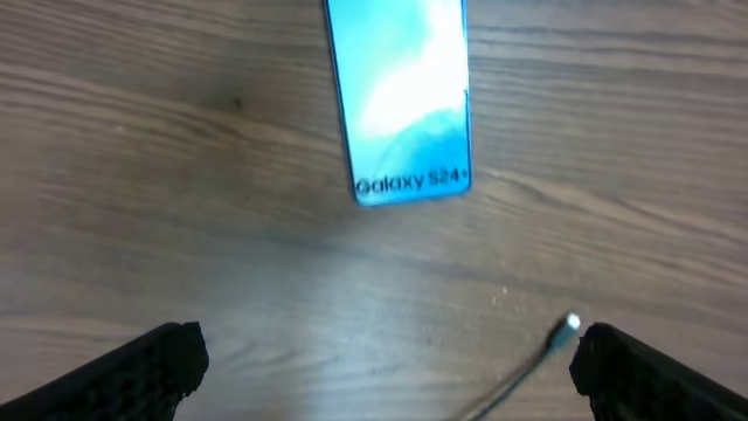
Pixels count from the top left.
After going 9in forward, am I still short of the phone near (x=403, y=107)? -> nope
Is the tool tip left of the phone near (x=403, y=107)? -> yep
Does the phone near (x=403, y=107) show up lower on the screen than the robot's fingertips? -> nope
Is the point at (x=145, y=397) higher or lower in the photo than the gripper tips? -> lower
